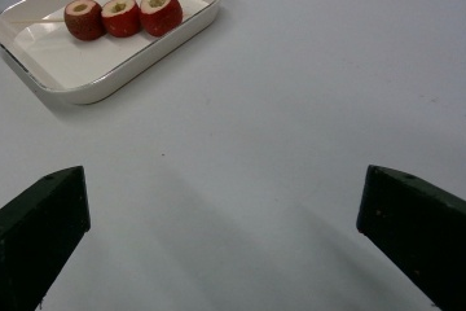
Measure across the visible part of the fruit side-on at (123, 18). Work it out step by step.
Real size ≈ 2.6 cm
Edges: (102, 18), (139, 18)
Size in pixels = 139 - 102 = 37 px
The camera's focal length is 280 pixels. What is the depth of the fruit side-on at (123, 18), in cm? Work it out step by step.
Distance = focal length × real size / size in pixels = 280 × 2.6 / 37 = 19.7 cm
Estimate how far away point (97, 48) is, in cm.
20.9
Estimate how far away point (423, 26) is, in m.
0.175
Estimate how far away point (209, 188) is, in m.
0.134
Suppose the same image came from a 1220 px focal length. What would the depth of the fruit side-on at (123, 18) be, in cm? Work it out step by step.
Distance = focal length × real size / size in pixels = 1220 × 2.6 / 37 = 85.7 cm
